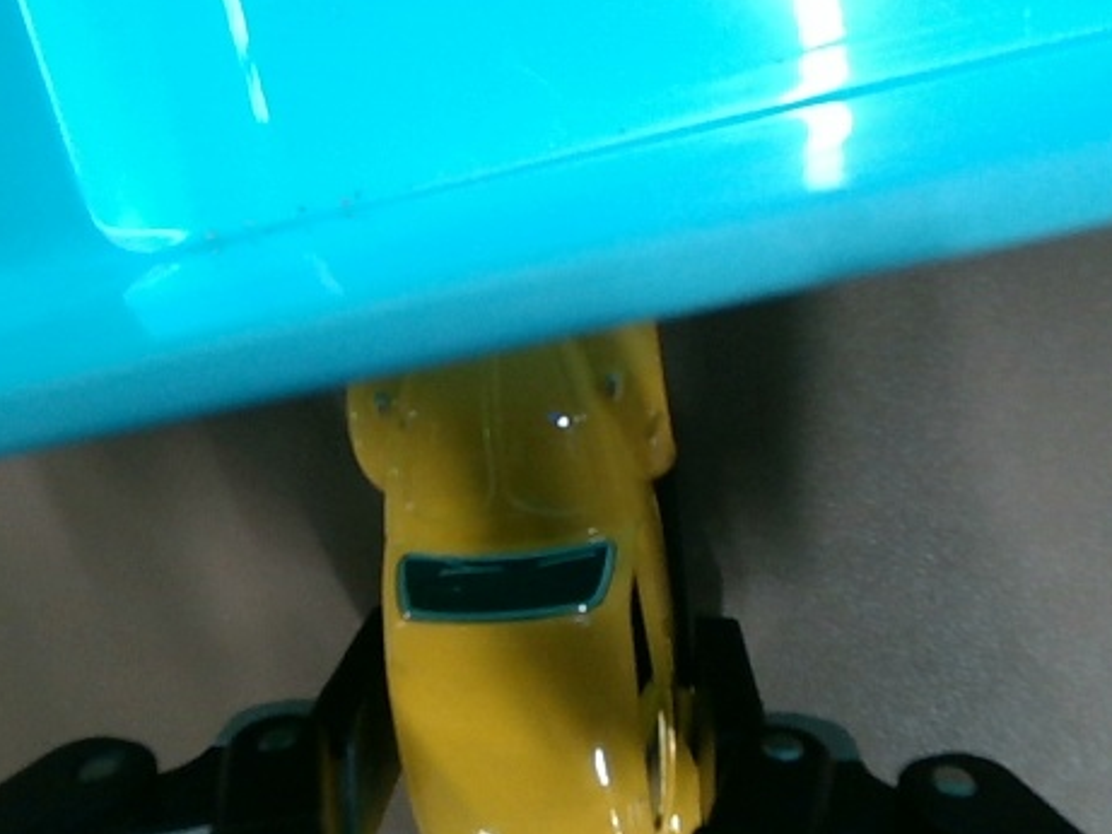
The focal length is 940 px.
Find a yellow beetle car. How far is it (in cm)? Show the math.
Pixel: (539, 707)
Edge pixels: (386, 651), (672, 609)
Apparent span = sqrt((672 - 386)**2 + (651 - 609)**2) = 289 px
True span ~ 4.1 cm
Depth = focal length * true span / apparent span = 940 * 4.1 / 289 = 13.3 cm
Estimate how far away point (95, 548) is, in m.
0.169
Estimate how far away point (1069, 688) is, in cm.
15.7
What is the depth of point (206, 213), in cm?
15.0
